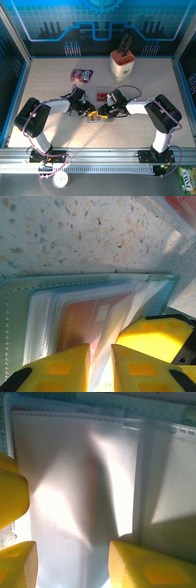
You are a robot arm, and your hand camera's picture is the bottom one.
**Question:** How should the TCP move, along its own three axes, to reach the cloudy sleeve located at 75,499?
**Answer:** 0.1 centimetres to the right; 1.5 centimetres up; 1.5 centimetres forward.

